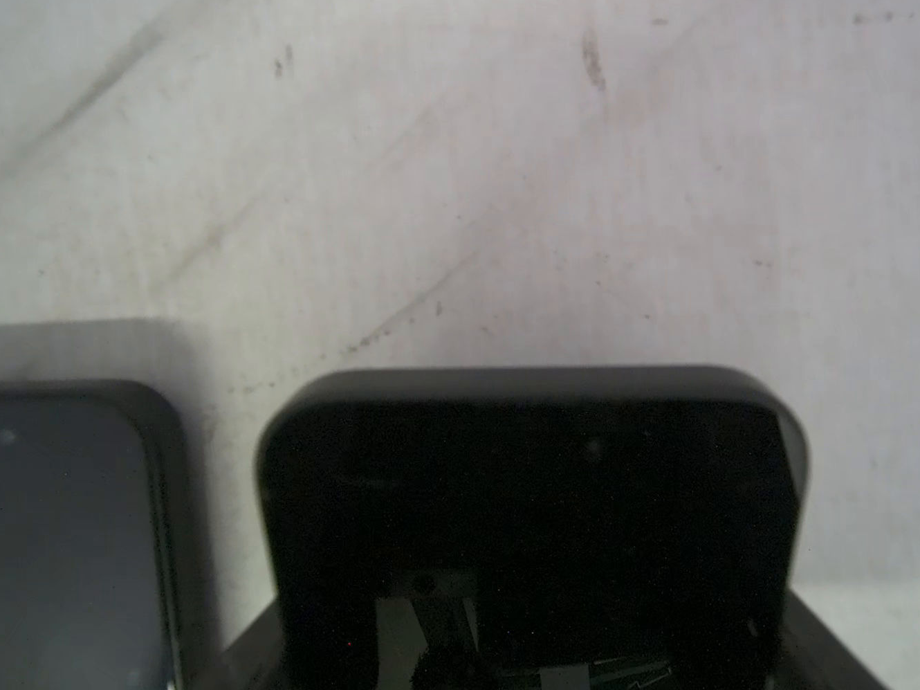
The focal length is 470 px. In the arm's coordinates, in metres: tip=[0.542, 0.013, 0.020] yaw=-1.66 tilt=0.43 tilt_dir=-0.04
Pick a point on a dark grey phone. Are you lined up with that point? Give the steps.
Dark grey phone: at (21, 542)
Going straight down, the gripper lands at: (523, 550)
Offset right in the picture: about -0.096 m
Offset up in the picture: about 0.005 m
Picture right, in the arm's axes = (cos(yaw), sin(yaw)) = (cos(-1.66), sin(-1.66)) = (-0.089, -0.996)
Picture up, in the arm's axes = (-sin(yaw), cos(yaw)) = (0.996, -0.089)
Move = offset right * picture right + offset up * picture up = -0.096 * (-0.089, -0.996) + 0.005 * (0.996, -0.089) = (0.014, 0.095) m
New position = tip + move = (0.542, 0.013) + (0.014, 0.095) = (0.556, 0.108) m
Length of the move = sqrt(0.014^2 + 0.095^2) = 0.096 m
Lined up (within 0.02 m)? 0.096 >= 0.02, so no
